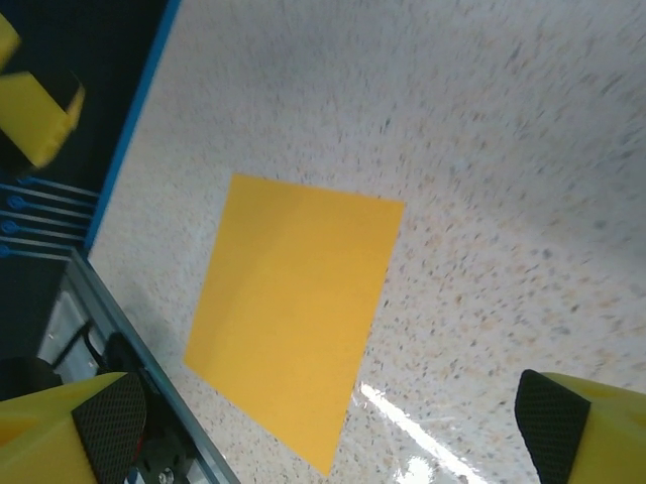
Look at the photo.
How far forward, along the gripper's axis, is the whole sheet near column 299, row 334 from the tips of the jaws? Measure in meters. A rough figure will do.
0.17 meters
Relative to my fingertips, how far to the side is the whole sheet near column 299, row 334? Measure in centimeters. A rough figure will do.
2 centimeters to the left
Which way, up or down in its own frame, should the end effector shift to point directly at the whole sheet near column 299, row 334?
down
